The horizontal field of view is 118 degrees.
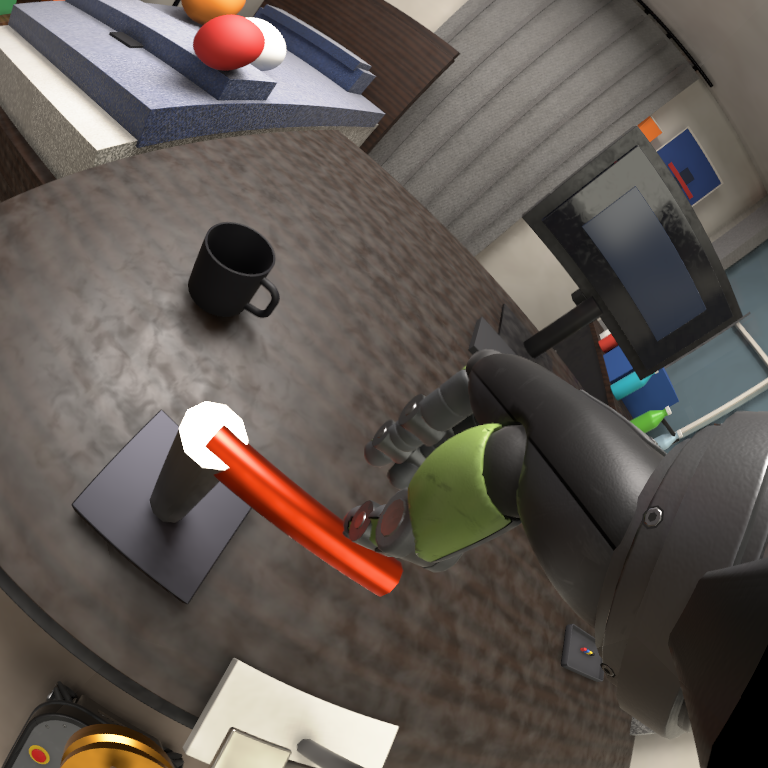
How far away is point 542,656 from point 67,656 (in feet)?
3.681

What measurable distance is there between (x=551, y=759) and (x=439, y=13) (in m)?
3.624

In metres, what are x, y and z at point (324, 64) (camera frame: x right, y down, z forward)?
(-0.350, -1.879, 1.609)

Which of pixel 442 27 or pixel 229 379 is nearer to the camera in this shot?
pixel 229 379

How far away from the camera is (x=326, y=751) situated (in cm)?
22.4

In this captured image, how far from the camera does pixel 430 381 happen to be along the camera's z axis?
71.0 centimetres

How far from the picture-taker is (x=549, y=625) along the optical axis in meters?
0.589

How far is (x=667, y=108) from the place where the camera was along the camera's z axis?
1557 mm

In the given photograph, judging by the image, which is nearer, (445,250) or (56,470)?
(56,470)

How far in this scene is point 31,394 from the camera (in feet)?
0.862

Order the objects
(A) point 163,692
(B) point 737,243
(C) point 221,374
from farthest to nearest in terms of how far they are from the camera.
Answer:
(B) point 737,243 → (C) point 221,374 → (A) point 163,692

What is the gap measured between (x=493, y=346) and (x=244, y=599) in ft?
2.646

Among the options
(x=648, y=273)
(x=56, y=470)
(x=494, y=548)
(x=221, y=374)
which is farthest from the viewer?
(x=648, y=273)

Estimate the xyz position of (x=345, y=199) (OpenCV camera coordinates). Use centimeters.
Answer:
(-9.8, -47.0, 86.9)

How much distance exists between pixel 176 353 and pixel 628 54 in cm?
296.5

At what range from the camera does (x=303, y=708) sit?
273 millimetres

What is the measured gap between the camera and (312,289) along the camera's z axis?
2.037 feet

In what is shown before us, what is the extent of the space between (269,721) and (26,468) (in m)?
0.339

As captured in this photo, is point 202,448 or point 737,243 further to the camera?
point 737,243

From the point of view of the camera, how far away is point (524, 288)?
2835 millimetres

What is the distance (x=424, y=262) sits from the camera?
3.163 feet

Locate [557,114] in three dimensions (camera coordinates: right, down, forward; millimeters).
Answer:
(1154, -1792, 1839)

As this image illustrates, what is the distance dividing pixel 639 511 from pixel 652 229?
3.560ft
